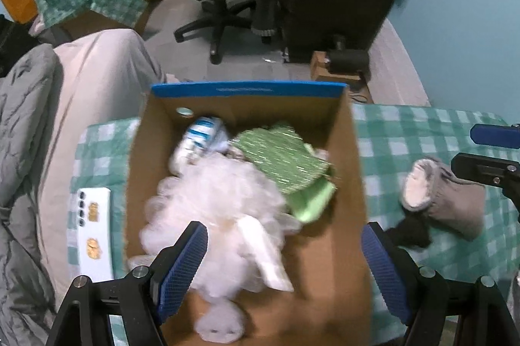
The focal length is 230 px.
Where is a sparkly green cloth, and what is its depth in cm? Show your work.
Pixel: (284, 155)
Edges: (259, 128), (325, 207)
Size in the image = √((325 - 259)² + (207 - 128)²) = 103 px
True size ≈ 12.1 cm
Distance from the camera = focal length · true size / size in the image = 230 · 12.1 / 103 = 27.0 cm
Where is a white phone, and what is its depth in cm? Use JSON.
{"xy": [93, 231], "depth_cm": 25.7}
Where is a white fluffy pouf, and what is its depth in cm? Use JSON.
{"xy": [216, 205], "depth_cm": 18.2}
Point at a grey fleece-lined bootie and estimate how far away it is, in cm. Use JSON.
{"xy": [444, 193], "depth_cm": 27.8}
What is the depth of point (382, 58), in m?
1.019
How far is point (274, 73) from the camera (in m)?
1.212
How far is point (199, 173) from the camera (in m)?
0.197
